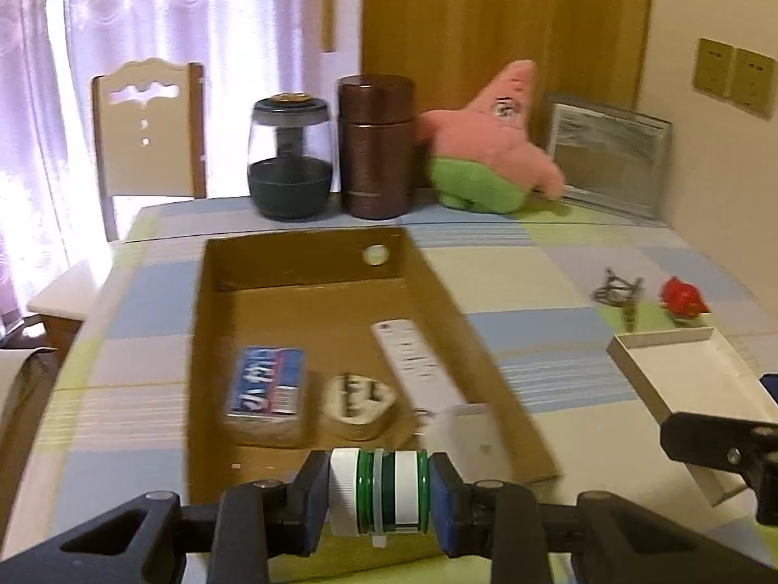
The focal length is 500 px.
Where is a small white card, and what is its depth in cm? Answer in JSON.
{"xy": [468, 438], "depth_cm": 30.0}
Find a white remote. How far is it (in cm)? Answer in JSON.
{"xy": [420, 366], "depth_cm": 41.2}
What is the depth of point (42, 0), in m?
0.954
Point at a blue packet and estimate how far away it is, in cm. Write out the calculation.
Location: (265, 379)
Edge pixels: (228, 393), (303, 398)
Size in the image = √((303 − 228)² + (398 − 393)²) = 75 px
True size ≈ 5.5 cm
Depth = focal length × true size / size in the image = 500 × 5.5 / 75 = 36.7 cm
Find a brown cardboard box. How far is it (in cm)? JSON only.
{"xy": [463, 345], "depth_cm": 39.8}
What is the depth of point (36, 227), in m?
1.407
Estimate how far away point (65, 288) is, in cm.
112.7
